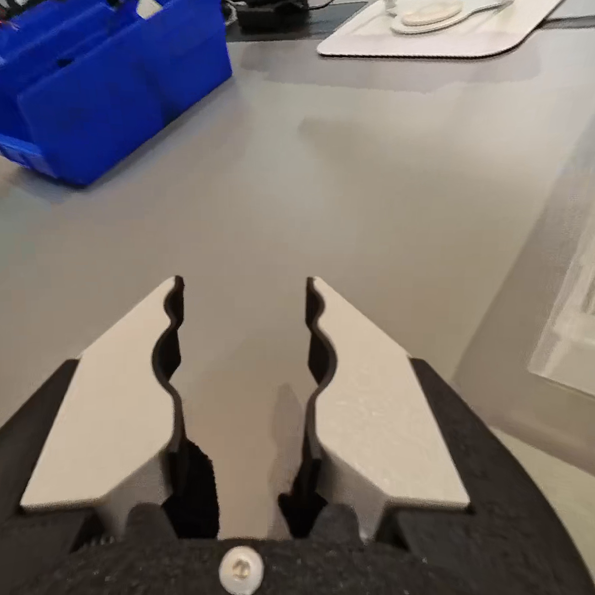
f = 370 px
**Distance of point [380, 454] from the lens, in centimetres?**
7.0 centimetres

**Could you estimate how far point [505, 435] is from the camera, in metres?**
0.168 metres

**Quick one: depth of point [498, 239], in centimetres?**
24.0 centimetres

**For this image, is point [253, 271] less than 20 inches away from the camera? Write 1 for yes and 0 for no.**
1

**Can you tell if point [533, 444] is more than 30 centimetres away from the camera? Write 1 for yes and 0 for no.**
0

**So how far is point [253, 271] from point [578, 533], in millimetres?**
205 millimetres

